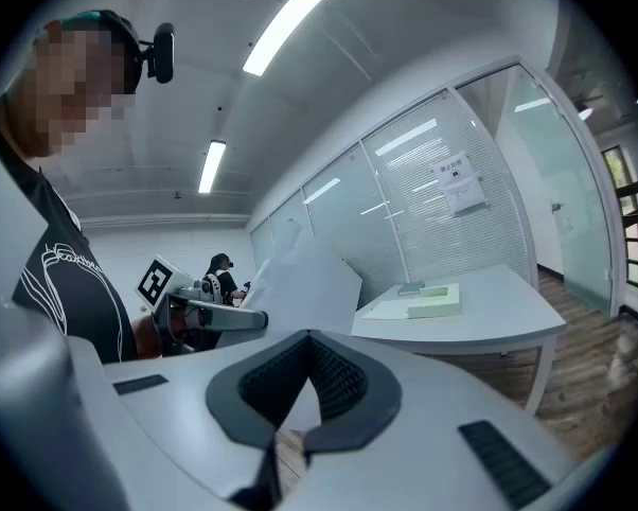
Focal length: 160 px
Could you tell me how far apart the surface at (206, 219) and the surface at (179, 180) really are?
~1.05 metres.
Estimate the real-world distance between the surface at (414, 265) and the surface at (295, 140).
~2.58 metres.
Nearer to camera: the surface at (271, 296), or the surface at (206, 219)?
The surface at (271, 296).
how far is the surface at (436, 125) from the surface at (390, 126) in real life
~0.47 metres.
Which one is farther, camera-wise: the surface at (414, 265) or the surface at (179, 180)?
The surface at (179, 180).
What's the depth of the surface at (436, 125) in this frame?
~1.04 metres.
